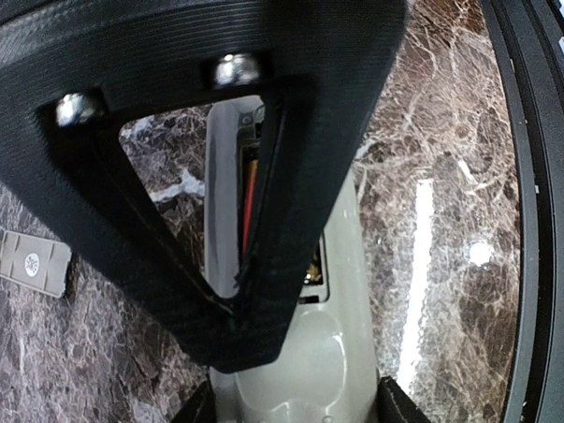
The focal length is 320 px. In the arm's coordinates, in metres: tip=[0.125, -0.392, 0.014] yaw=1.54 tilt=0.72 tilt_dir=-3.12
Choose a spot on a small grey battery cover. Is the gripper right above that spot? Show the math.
Small grey battery cover: at (34, 262)
Going straight down, the gripper lands at: (299, 396)
Error right in the picture ~ -0.121 m
Error up in the picture ~ 0.043 m
Picture right, in the arm's axes = (cos(yaw), sin(yaw)) = (cos(1.54), sin(1.54)) = (0.031, 1.000)
Picture up, in the arm's axes = (-sin(yaw), cos(yaw)) = (-1.000, 0.031)
Move = error right * picture right + error up * picture up = -0.121 * (0.031, 1.000) + 0.043 * (-1.000, 0.031) = (-0.047, -0.120) m
Target = tip + move = (0.125, -0.392) + (-0.047, -0.120) = (0.078, -0.512) m
Length of the move = sqrt((-0.047)**2 + (-0.120)**2) = 0.129 m
Lined up (within 0.02 m)? 0.129 >= 0.02, so no
